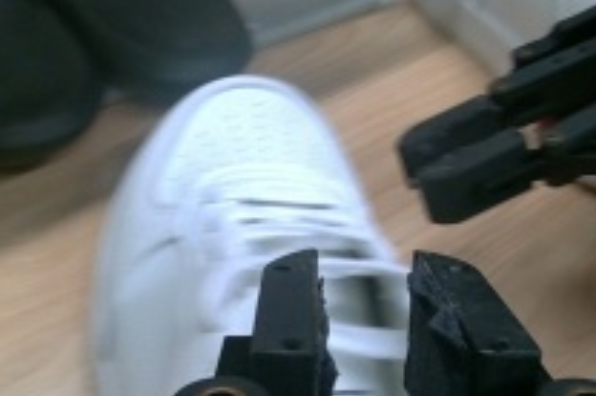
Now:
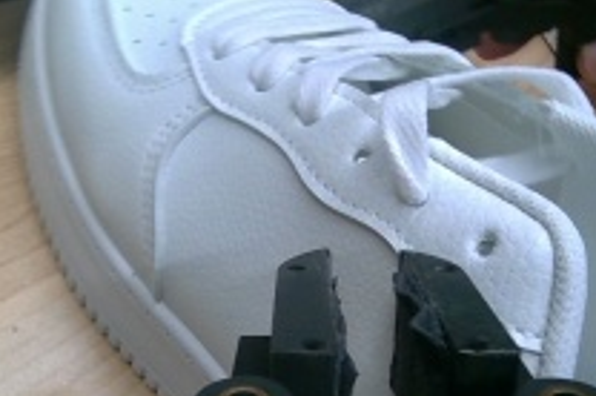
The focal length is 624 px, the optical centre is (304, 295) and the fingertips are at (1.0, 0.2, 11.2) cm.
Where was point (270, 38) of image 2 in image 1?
[242, 199]
